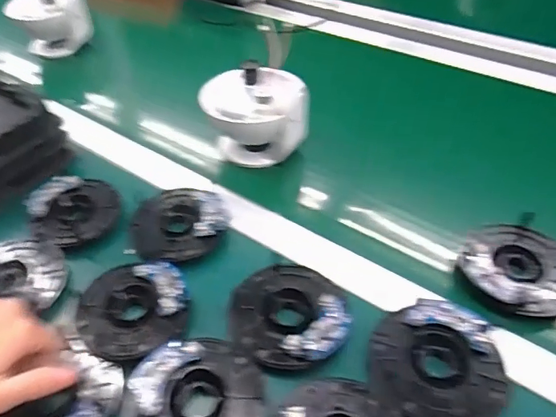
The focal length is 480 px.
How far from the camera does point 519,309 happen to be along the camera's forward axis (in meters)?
0.444

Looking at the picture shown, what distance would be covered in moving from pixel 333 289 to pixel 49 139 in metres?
0.394

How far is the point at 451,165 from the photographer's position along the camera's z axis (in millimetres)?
1063

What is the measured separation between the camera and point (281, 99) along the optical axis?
0.538m

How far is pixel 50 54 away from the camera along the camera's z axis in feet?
2.675

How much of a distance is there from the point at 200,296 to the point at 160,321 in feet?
0.156

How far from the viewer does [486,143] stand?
1.020 metres

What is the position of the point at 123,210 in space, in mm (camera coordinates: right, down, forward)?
(-172, 2, 524)

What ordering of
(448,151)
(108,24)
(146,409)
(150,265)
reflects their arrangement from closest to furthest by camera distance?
(146,409)
(150,265)
(448,151)
(108,24)

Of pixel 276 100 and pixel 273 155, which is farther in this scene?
pixel 273 155

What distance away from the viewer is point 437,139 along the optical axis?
1066 millimetres

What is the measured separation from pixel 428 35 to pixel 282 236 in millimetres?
654

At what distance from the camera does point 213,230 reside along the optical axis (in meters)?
0.487

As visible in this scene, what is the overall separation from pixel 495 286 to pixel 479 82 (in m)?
0.690

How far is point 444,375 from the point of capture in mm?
390

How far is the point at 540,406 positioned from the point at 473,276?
0.117 metres

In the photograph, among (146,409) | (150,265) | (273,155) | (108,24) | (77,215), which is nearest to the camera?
(146,409)

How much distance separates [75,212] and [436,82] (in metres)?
0.808

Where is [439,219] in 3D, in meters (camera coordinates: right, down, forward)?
(0.352, 0.024, 1.091)

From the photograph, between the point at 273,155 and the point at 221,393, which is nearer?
the point at 221,393

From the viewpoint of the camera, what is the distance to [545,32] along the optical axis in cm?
125.1

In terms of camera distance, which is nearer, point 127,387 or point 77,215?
point 127,387

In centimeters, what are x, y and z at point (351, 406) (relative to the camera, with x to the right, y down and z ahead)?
(5.4, 14.7, 36.5)
